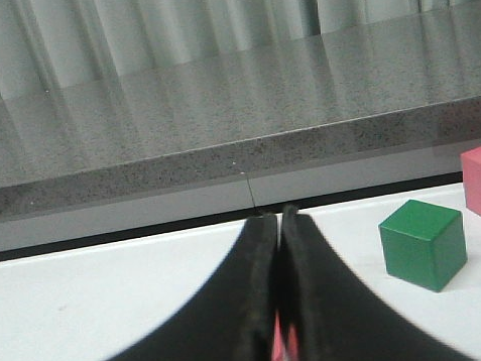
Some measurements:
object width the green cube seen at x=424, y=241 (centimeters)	7.4
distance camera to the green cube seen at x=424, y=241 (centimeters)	38.5
